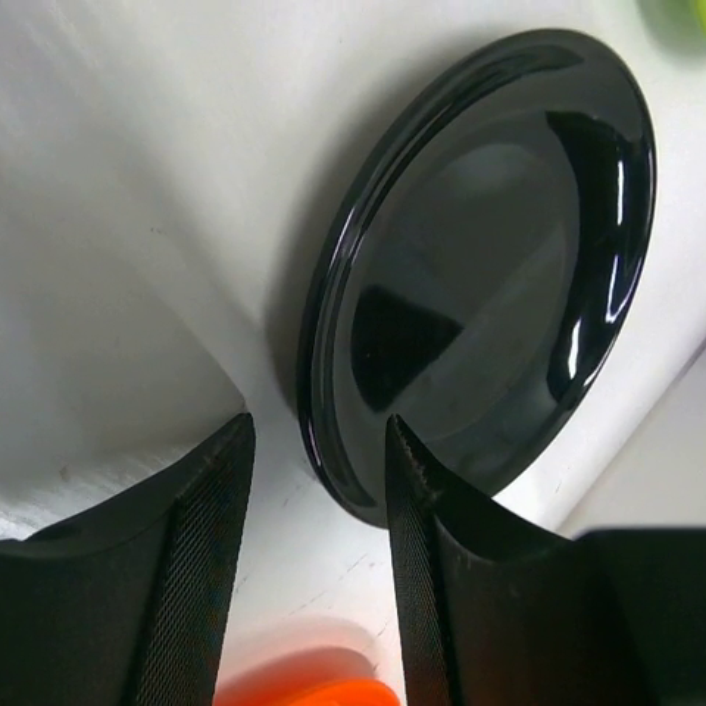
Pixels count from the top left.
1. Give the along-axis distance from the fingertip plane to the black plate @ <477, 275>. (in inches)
1.9
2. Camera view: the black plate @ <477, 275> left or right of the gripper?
right
